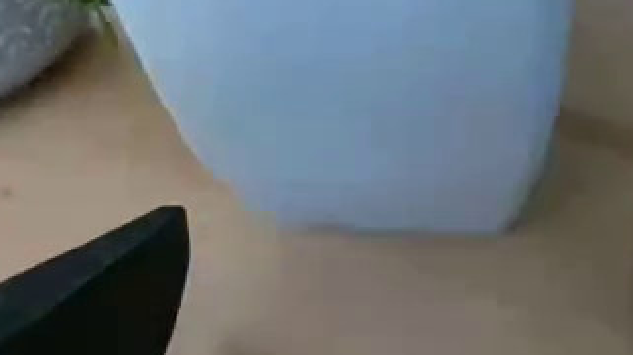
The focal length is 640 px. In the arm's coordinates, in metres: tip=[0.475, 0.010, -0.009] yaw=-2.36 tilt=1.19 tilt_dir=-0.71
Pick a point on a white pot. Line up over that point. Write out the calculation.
White pot: pixel (340, 46)
Where the gripper would land: (440, 278)
Gap right in the image ~ -0.009 m
Gap up in the image ~ 0.011 m
Image right, in the arm's axes = (cos(yaw), sin(yaw)) = (cos(-2.36), sin(-2.36)) = (-0.710, -0.704)
Image up, in the arm's axes = (-sin(yaw), cos(yaw)) = (0.704, -0.710)
Move = gap right * image right + gap up * image up = -0.009 * (-0.710, -0.704) + 0.011 * (0.704, -0.710) = (0.014, -0.001) m
Goal = tip + move = (0.475, 0.010) + (0.014, -0.001) = (0.489, 0.009) m
Length of the move = sqrt(0.014**2 + (-0.001)**2) = 0.014 m
Lined up before moving (within 0.02 m)? 0.014 < 0.02, so yes
